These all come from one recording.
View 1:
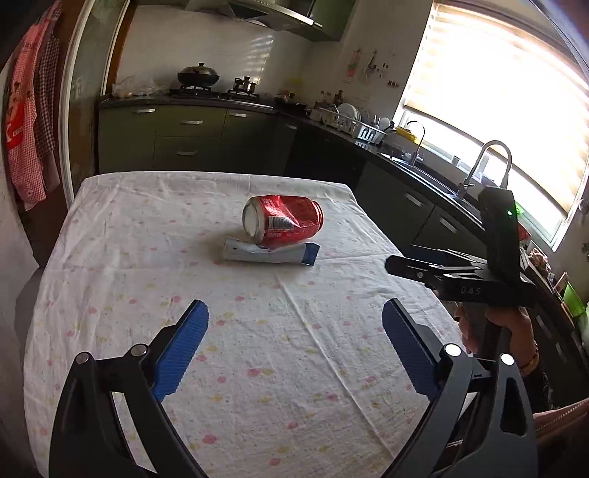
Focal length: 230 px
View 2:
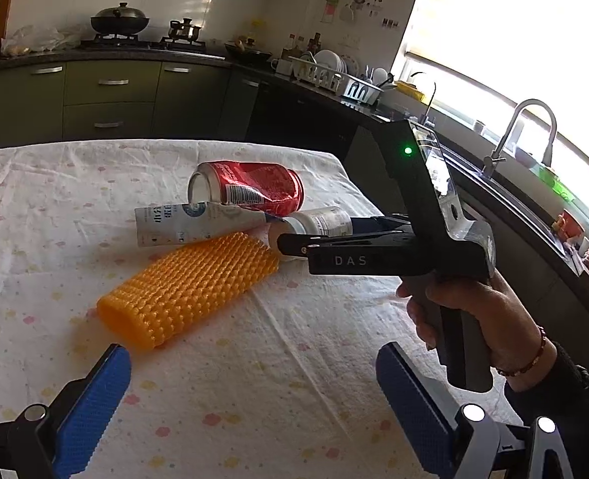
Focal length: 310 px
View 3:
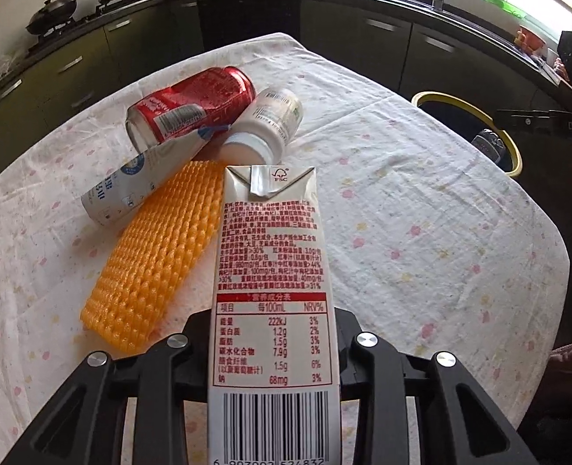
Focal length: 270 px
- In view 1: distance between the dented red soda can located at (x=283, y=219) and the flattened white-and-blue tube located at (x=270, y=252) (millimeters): 47
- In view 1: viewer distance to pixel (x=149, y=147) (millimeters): 1138
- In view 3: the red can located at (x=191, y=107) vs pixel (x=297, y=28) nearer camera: red can located at (x=191, y=107)
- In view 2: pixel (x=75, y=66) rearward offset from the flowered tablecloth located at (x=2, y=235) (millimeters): 754
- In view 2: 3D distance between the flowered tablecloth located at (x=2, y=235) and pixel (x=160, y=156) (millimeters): 229
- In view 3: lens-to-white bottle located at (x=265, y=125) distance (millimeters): 180
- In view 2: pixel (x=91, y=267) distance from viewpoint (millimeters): 204
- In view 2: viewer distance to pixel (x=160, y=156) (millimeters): 370
